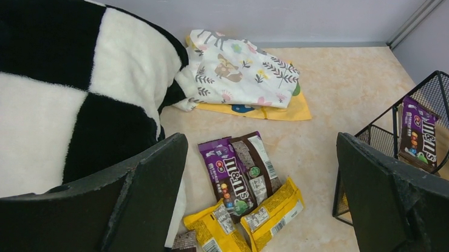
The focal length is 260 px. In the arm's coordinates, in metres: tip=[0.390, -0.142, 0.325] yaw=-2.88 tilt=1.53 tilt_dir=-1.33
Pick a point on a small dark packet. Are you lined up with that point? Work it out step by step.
Small dark packet: pixel (248, 146)
Going straight down, the gripper lands at: (197, 239)
Gap right in the picture ≈ 0.066 m
Gap up in the picture ≈ 0.153 m
Picture right, in the arm's axes = (cos(yaw), sin(yaw)) = (cos(-2.88), sin(-2.88)) = (-0.966, -0.259)
Picture up, in the arm's axes = (-sin(yaw), cos(yaw)) = (0.259, -0.966)
Move = gap right × picture right + gap up × picture up = 0.066 × (-0.966, -0.259) + 0.153 × (0.259, -0.966) = (-0.024, -0.165) m
Target = tip + move = (0.390, -0.142) + (-0.024, -0.165) = (0.366, -0.307) m
Distance to move = √((-0.024)² + (-0.165)²) = 0.167 m
Lined up (within 0.02 m)? 0.167 ≥ 0.02, so no
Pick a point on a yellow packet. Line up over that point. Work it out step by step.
Yellow packet: pixel (279, 209)
Going straight down, the gripper lands at: (197, 239)
Gap right in the picture ≈ 0.118 m
Gap up in the picture ≈ 0.048 m
Picture right, in the arm's axes = (cos(yaw), sin(yaw)) = (cos(-2.88), sin(-2.88)) = (-0.966, -0.259)
Picture up, in the arm's axes = (-sin(yaw), cos(yaw)) = (0.259, -0.966)
Move = gap right × picture right + gap up × picture up = 0.118 × (-0.966, -0.259) + 0.048 × (0.259, -0.966) = (-0.102, -0.077) m
Target = tip + move = (0.390, -0.142) + (-0.102, -0.077) = (0.288, -0.219) m
Distance to move = √((-0.102)² + (-0.077)²) = 0.128 m
Already lined up (within 0.02 m)? 0.128 ≥ 0.02, so no
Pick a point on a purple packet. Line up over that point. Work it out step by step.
Purple packet: pixel (225, 167)
Going straight down, the gripper lands at: (197, 239)
Gap right in the picture ≈ 0.029 m
Gap up in the picture ≈ 0.110 m
Picture right, in the arm's axes = (cos(yaw), sin(yaw)) = (cos(-2.88), sin(-2.88)) = (-0.966, -0.259)
Picture up, in the arm's axes = (-sin(yaw), cos(yaw)) = (0.259, -0.966)
Move = gap right × picture right + gap up × picture up = 0.029 × (-0.966, -0.259) + 0.110 × (0.259, -0.966) = (0.000, -0.114) m
Target = tip + move = (0.390, -0.142) + (0.000, -0.114) = (0.390, -0.256) m
Distance to move = √(0.000² + (-0.114)²) = 0.114 m
Already lined up (within 0.02 m)? 0.114 ≥ 0.02, so no
